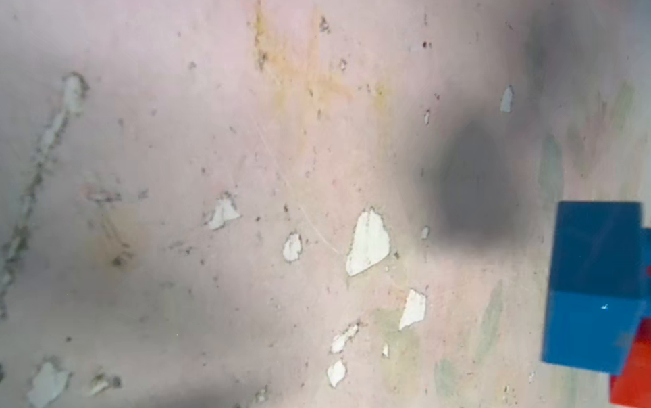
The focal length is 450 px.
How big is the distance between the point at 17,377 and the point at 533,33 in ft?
0.71

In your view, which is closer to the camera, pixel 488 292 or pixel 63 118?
pixel 63 118

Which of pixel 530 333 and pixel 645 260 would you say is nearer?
pixel 645 260

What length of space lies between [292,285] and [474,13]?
0.12m

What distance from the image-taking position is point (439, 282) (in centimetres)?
16.9

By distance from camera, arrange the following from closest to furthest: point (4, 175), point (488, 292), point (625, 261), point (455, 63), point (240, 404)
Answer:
point (4, 175) → point (240, 404) → point (625, 261) → point (455, 63) → point (488, 292)

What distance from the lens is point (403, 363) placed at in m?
0.15

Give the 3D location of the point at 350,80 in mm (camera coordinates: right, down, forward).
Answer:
(6, -30, 129)

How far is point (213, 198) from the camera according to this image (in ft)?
0.32

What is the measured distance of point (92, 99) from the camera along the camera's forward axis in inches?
3.13

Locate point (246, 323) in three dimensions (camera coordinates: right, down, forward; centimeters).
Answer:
(-2.0, 2.7, 10.6)

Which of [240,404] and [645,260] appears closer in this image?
[240,404]

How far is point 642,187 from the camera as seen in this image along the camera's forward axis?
37.8 cm

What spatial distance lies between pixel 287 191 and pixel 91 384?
60mm

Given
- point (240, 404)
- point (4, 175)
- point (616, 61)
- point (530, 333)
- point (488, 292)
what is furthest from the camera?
point (616, 61)

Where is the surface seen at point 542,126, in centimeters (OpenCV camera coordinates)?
(9.6, -3.1, 22.5)

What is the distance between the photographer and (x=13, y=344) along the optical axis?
69 millimetres

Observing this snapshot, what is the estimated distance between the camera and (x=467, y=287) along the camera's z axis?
0.18m

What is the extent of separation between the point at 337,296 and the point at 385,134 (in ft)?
0.16

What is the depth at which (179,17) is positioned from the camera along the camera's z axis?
92mm

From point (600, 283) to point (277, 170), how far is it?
8.6 centimetres

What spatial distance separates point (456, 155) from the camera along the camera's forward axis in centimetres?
17.2

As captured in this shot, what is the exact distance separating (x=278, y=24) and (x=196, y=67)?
0.082 ft
